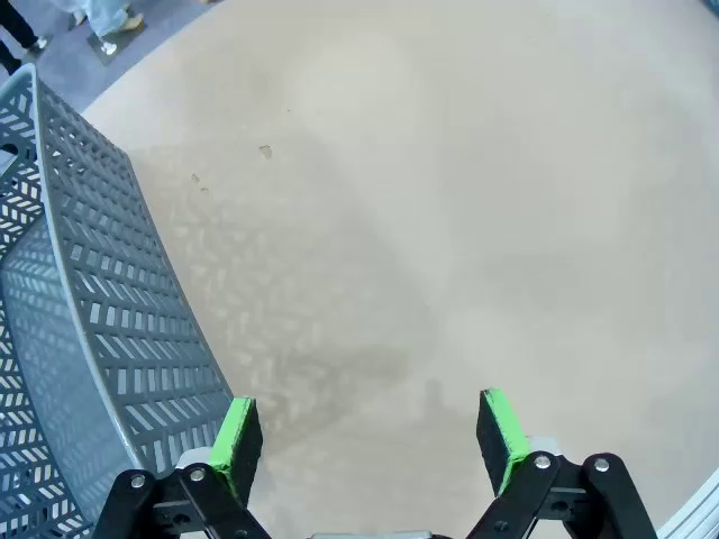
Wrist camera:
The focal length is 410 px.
| point (567, 104) depth value | 256 mm |
| depth difference (point (455, 23) farther than point (553, 483)) | 202 mm |
| point-to-point distance point (325, 400)–point (417, 276) | 97 mm |
